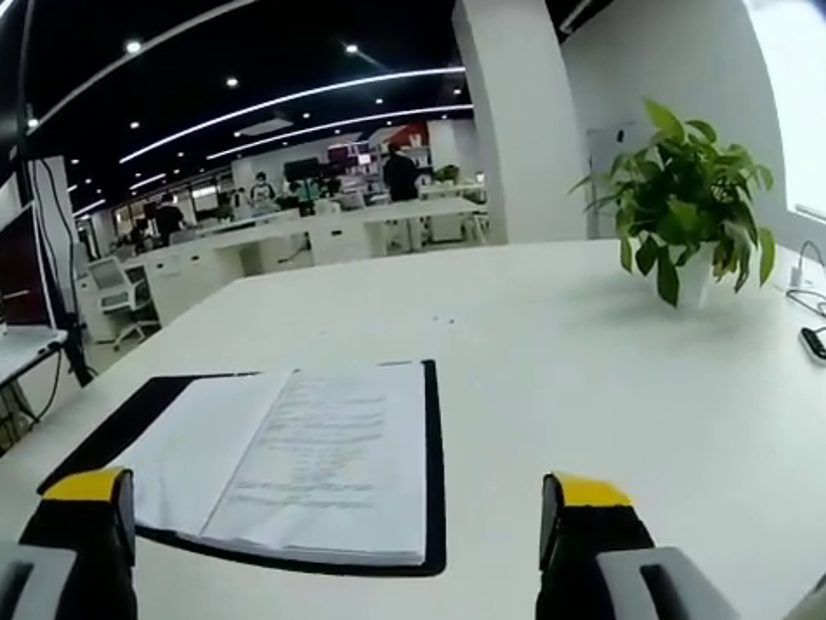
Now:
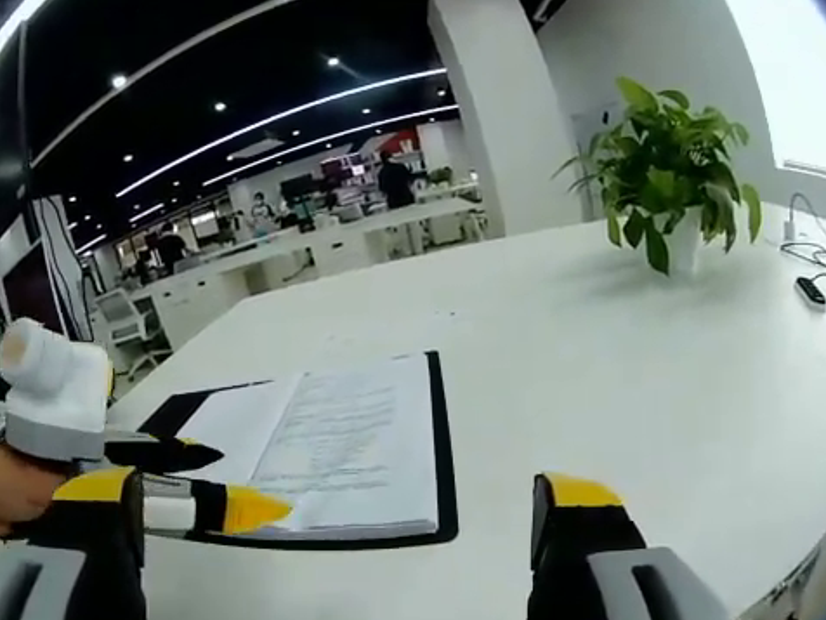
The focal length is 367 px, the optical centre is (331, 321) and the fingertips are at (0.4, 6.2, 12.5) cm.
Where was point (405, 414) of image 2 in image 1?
[396, 429]
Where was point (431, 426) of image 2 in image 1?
[423, 445]
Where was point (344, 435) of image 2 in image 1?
[331, 445]
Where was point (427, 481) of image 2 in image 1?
[416, 508]
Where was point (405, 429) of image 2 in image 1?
[395, 446]
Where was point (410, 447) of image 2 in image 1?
[400, 467]
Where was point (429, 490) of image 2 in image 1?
[417, 518]
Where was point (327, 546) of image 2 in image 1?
[306, 567]
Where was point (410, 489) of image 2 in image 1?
[398, 514]
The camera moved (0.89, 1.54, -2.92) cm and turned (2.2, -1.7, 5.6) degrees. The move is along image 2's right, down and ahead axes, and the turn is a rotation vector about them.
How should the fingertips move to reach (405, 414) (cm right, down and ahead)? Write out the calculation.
In image 1: (396, 429)
Lens distortion: small
Without the rotation = (396, 429) rotated by (-2.2, 1.7, -5.6) degrees = (419, 438)
Parallax in y = 438 − 414 = 24 px
Pixels from centre = 438 − 321 = 117 px
Depth = (focal length × move down − pixels from centre × move ahead) / parallax = (367 × 1.54 − 117 × (-2.92)) / 24 = (565.18 − (-341.64)) / 24 = 906.82 / 24 = 37.8 cm
Right of the camera ≈ 7.9 cm
Down from the camera ≈ 9.8 cm
From the fingertips = (right, down, depth) − fingertips = (7.9, 9.8, 37.8) − (0.4, 6.2, 12.5) = (7.5, 3.6, 25.3) cm
Between the fingers? no
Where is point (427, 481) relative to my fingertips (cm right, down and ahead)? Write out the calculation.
In image 1: (416, 508)
Lens distortion: too large to triangulate
Depth by eye ≈ 27.6 cm
Right of the camera ≈ 8.0 cm
Down from the camera ≈ 13.2 cm
From the fingertips = (right, down, depth) − fingertips = (8.0, 13.2, 27.6) − (0.4, 6.2, 12.5) = (7.6, 7.0, 15.1) cm
Between the fingers? no
